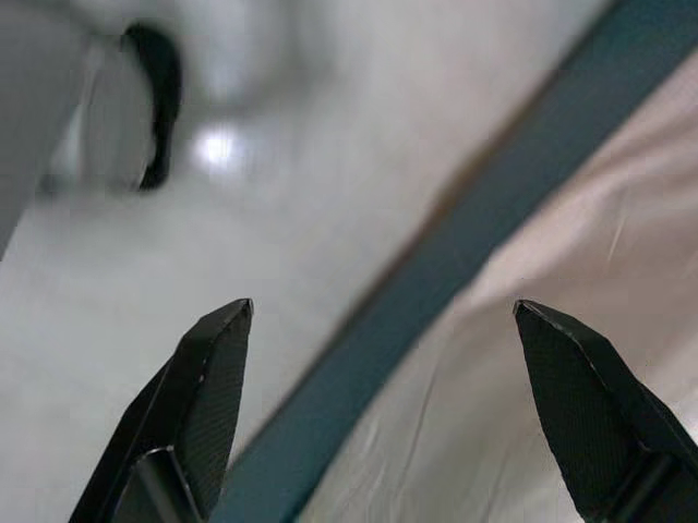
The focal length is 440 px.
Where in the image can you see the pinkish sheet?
[567,274]

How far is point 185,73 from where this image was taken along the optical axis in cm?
56.4

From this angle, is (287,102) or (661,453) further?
(287,102)

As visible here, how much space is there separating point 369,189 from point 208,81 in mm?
271

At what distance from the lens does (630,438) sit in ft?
0.229

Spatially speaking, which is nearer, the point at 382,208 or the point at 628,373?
the point at 628,373

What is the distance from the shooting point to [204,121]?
59.5cm

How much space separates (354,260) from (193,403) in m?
0.654

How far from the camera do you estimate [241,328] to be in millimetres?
102

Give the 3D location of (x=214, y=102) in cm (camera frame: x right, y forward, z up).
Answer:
(-18.0, 58.9, 20.1)

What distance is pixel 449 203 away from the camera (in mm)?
719

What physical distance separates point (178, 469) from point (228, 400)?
0.023m

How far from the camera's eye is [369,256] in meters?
0.728

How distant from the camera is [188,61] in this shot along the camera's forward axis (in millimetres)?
558

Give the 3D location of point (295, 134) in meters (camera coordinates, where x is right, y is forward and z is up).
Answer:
(-0.077, 0.629, 0.170)

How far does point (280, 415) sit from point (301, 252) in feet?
1.040

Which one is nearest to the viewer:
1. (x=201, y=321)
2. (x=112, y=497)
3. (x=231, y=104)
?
(x=112, y=497)

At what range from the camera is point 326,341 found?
0.768m
